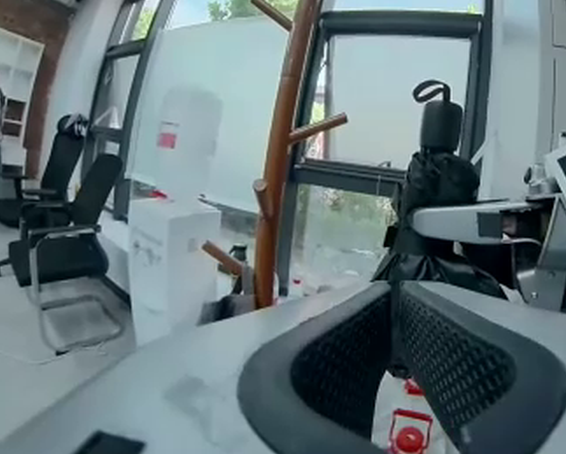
### What's the additional depth of the wooden pole near [288, 144] compared with the umbrella near [435, 183]? Reply in plain English.
The front-to-back separation from the umbrella near [435, 183] back to the wooden pole near [288, 144] is 182mm.

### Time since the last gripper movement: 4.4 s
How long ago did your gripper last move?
4.4 seconds ago.

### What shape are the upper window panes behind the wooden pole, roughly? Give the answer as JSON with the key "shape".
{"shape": "rectangular"}

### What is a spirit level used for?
A spirit level is used to check whether a surface is perfectly horizontal or vertical.

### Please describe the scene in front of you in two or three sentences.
I'm looking at a bright room with large dark-framed windows and some greenery outside. A wooden pole with pegs stands near the windows, and black chairs are on the left. Close to me there is a pale surface and a black part with a textured inside, with red items visible through the gap.

### The point at [319, 81] is less than 700mm from camera, true? Yes or no?
No.

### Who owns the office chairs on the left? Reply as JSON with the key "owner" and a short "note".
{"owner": null, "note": "I can't tell who owns the chairs from a photo."}

### From the camera, how far is the point at [162, 99]? Reply in plain English.
Looking through the camera, the point at [162, 99] is about 2048mm away.

